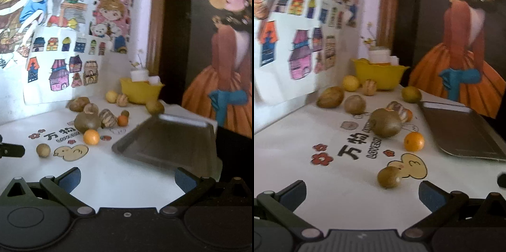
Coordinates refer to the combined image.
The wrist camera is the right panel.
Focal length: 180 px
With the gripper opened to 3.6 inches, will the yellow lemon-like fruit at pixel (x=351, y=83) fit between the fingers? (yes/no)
yes

